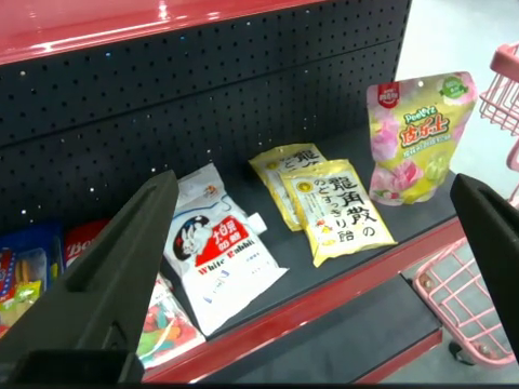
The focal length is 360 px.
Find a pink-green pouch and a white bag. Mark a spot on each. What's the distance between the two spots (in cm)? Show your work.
Pink-green pouch: at (420, 136), depth: about 52.4 cm
White bag: at (210, 243), depth: about 48.8 cm
Gap in the image plane: about 34.0 cm
Depth gap = 52.4 - 48.8 = 3.6 cm
Total distance = sqrt(gap in the image plane^2 + depth gap^2) = sqrt(34.0^2 + 3.6^2) = 34.2 cm
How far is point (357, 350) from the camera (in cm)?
80.8
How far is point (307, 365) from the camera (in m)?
0.788
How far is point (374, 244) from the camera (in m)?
0.523
